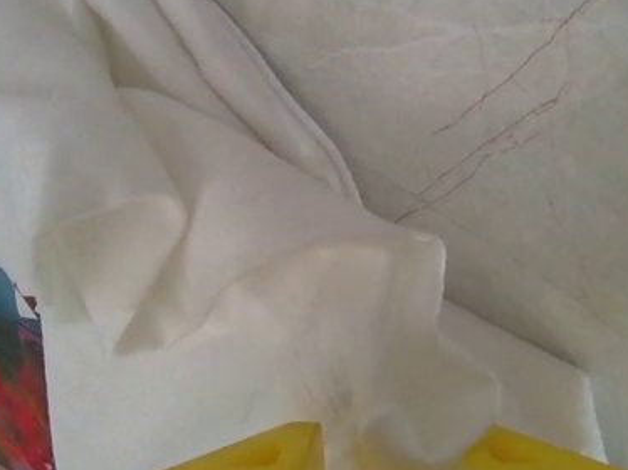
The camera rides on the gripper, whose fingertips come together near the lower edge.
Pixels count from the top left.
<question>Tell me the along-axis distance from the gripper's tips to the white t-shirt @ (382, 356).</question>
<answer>0.2 in from the fingertips.</answer>
